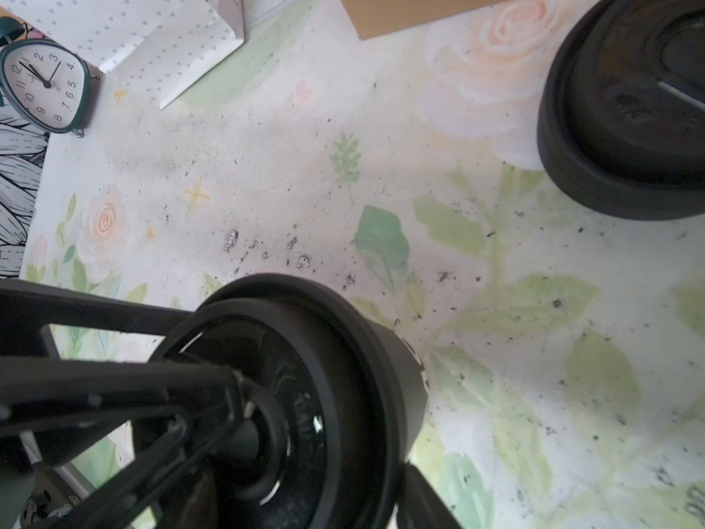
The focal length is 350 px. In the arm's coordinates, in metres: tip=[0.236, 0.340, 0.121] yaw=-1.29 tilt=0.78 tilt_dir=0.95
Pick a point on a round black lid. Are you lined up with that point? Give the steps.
Round black lid: pixel (675, 110)
Spot straight below the gripper: (309, 479)
Gap right in the image: about 0.102 m
Gap up in the image: about 0.110 m
Image right, in the arm's axes = (cos(yaw), sin(yaw)) = (cos(-1.29), sin(-1.29)) = (0.277, -0.961)
Image up, in the arm's axes = (-sin(yaw), cos(yaw)) = (0.961, 0.277)
Move = gap right * image right + gap up * image up = 0.102 * (0.277, -0.961) + 0.110 * (0.961, 0.277) = (0.134, -0.068) m
Goal = tip + move = (0.236, 0.340) + (0.134, -0.068) = (0.370, 0.272) m
Distance to move = sqrt(0.134^2 + (-0.068)^2) = 0.150 m
Lined up (within 0.02 m)? 0.150 >= 0.02, so no
